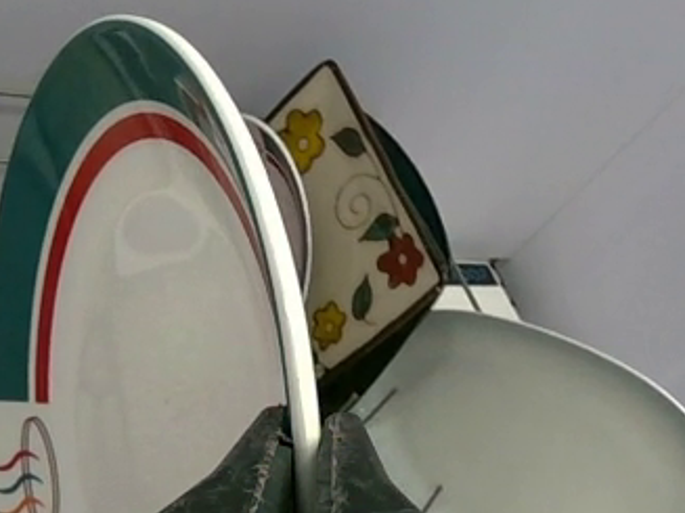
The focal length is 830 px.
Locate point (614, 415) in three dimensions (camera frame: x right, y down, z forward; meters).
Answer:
(0.183, 0.107, 0.545)

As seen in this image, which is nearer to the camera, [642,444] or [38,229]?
[38,229]

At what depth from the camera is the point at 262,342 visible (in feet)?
0.561

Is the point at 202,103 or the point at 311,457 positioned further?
the point at 202,103

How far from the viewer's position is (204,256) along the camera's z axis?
18.8cm

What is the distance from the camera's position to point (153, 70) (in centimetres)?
19.1

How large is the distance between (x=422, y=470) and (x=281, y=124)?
0.967 feet

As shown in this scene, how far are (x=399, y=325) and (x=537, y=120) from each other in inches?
14.50

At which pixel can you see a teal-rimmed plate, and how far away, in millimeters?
(139, 350), 212 millimeters

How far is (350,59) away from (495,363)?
26.7 cm

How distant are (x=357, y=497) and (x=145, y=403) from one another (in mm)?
125

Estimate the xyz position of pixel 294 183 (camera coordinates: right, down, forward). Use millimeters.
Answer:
(-33, -49, 568)

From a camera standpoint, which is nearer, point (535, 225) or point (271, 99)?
point (271, 99)

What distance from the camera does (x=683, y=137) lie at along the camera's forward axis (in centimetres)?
89.7

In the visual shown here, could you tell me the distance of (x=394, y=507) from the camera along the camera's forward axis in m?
0.094

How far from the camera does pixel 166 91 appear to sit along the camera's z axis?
189 mm

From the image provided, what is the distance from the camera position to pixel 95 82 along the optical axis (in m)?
0.213

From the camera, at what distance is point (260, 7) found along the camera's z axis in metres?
0.598
